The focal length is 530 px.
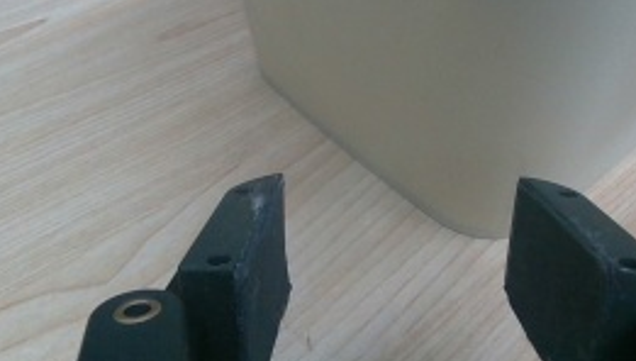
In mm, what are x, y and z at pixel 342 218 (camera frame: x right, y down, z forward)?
(8, 12, 173)

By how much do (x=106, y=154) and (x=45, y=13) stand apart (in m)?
0.115

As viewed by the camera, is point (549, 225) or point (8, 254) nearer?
point (549, 225)

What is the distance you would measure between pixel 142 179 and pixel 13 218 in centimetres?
4.4

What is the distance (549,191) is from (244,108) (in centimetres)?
14.2

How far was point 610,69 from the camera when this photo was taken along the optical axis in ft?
0.381

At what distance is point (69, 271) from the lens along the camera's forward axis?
16.9 cm

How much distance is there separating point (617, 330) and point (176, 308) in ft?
0.201

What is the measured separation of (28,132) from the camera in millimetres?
214

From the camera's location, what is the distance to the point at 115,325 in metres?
0.068

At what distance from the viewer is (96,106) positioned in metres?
0.222

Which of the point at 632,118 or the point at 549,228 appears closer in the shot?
the point at 549,228

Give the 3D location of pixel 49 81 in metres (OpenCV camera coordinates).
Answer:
(-0.114, -0.042, 0.234)

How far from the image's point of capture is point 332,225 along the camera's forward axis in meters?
0.172

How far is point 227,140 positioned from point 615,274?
154 mm

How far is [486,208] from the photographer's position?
152 mm

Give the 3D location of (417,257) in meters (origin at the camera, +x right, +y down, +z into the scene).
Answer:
(0.031, 0.024, 0.161)

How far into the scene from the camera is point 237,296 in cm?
7.4

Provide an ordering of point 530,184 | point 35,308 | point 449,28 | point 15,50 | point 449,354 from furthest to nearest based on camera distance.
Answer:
point 15,50 > point 35,308 > point 449,354 > point 449,28 > point 530,184

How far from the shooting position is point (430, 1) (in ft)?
0.384

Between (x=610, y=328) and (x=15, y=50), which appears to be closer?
(x=610, y=328)

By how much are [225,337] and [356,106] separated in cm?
10.6

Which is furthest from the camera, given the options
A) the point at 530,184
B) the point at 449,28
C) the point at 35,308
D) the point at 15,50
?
the point at 15,50
